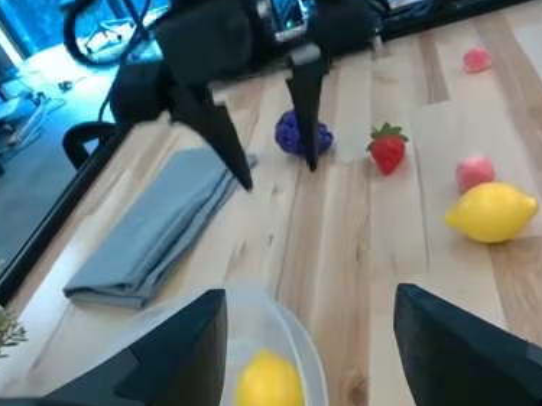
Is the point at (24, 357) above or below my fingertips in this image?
below
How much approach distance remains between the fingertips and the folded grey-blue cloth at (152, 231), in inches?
14.1 inches
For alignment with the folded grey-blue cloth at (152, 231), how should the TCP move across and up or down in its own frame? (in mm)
left: 128 millimeters; down: 117 millimeters
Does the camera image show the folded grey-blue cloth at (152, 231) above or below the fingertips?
above
